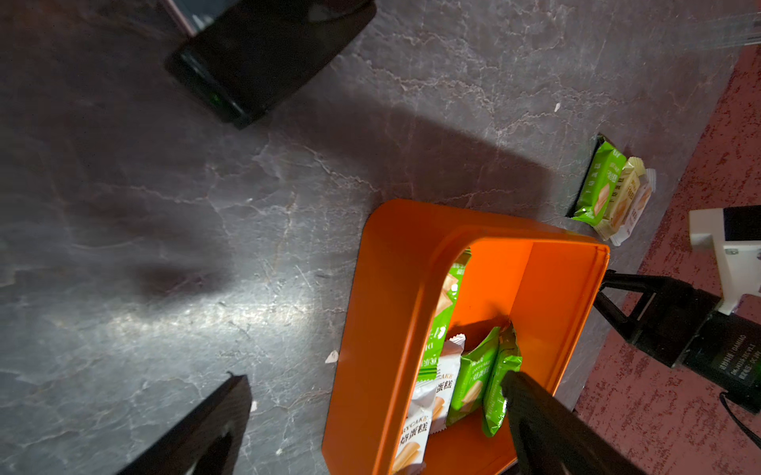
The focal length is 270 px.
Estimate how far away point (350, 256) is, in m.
0.151
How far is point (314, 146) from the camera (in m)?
0.122
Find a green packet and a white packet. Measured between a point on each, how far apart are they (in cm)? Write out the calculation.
Green packet: at (508, 360), depth ≈ 22.4 cm
White packet: at (448, 371), depth ≈ 20.9 cm
Gap across the image ≈ 5.5 cm
Depth gap = 22.4 − 20.9 = 1.5 cm
Straight-line distance = √(gap across the image² + depth gap²) = √(5.5² + 1.5²) = 5.7 cm
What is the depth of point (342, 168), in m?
0.132
